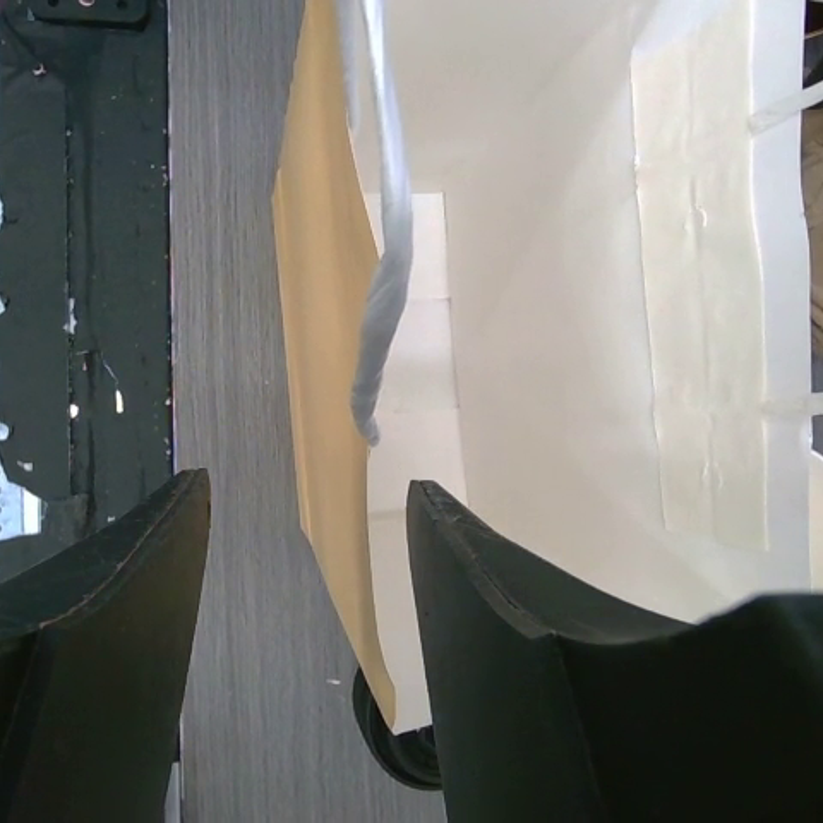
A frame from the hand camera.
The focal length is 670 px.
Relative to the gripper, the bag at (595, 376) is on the right.
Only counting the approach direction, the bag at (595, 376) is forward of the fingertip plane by 10 centimeters.
